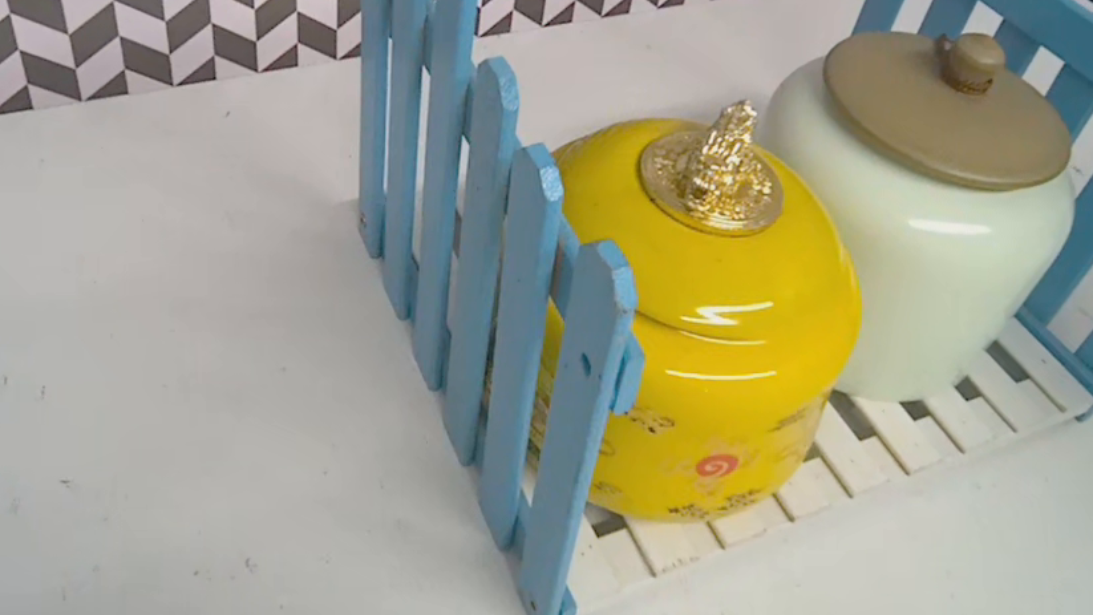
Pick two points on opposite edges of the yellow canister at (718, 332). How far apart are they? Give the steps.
True span ≈ 12.6 cm
Endpoints: (696, 124), (737, 507)
Span in pixels = √((737 - 696)² + (507 - 124)²) = 385 px
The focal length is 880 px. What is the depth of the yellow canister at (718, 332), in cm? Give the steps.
Depth = focal length × true span / span in pixels = 880 × 12.6 / 385 = 28.8 cm
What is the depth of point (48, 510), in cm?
32.5
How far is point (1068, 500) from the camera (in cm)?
38.6
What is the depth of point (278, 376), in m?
0.38
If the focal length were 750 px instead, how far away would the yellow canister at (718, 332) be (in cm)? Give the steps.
Depth = focal length × true span / span in pixels = 750 × 12.6 / 385 = 24.5 cm
